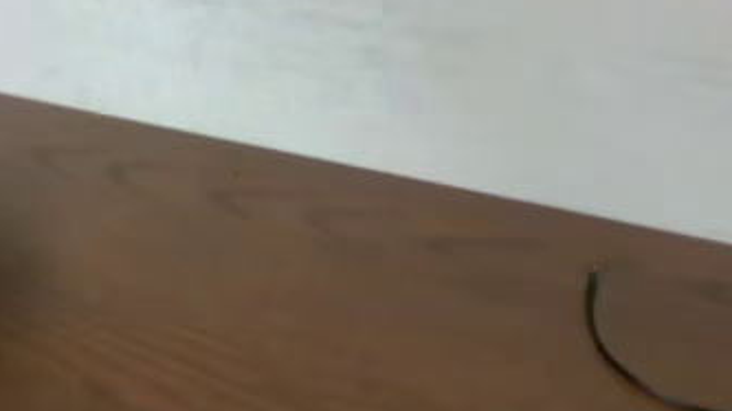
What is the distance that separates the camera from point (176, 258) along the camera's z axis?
1.833 ft

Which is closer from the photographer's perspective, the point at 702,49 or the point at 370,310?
the point at 370,310

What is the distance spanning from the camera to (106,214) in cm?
60.8

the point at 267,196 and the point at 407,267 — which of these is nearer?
the point at 407,267

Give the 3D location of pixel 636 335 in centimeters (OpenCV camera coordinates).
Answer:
(19.3, 9.3, 50.3)

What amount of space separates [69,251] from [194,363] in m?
0.170

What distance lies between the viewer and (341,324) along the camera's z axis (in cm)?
50.0

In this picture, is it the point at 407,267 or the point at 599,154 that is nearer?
the point at 407,267

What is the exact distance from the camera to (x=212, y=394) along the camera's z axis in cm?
43.5

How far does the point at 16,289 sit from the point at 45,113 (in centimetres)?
32.2

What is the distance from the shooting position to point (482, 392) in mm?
448

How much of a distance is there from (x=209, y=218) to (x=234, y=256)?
0.060m

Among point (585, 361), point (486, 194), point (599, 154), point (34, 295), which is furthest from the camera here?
point (486, 194)

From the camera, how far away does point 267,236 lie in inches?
23.24

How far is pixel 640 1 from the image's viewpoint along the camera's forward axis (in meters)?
0.558

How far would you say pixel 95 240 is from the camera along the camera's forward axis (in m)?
0.574

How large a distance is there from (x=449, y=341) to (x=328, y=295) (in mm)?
97

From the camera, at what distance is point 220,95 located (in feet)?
2.371

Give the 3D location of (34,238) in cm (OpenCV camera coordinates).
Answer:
(-26.4, 2.7, 56.9)

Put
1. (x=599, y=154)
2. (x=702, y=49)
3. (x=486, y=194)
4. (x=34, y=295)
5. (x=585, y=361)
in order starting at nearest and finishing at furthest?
1. (x=585, y=361)
2. (x=34, y=295)
3. (x=702, y=49)
4. (x=599, y=154)
5. (x=486, y=194)

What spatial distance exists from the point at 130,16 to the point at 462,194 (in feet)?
1.224

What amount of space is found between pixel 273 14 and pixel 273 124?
108 millimetres

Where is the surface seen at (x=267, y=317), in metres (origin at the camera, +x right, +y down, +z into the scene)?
(-0.069, 0.079, 0.501)
